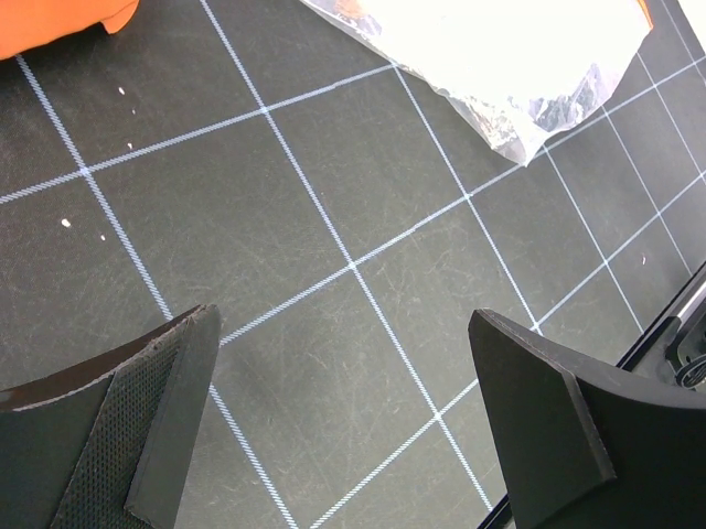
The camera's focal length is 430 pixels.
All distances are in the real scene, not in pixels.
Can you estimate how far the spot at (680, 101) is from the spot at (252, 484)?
56.5 centimeters
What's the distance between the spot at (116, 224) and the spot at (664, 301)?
Around 44.1 centimeters.
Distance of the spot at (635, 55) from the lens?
The camera is 45.3 centimeters from the spot at (635, 55).
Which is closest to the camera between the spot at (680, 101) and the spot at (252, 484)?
The spot at (252, 484) is nearer.
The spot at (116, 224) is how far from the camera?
Roughly 21.4 centimeters from the viewpoint.
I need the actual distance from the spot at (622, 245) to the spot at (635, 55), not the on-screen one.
22.5 centimeters or so.
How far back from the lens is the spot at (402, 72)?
I'd say 31.2 centimeters.
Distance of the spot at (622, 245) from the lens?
Somewhere near 38.1 centimeters.
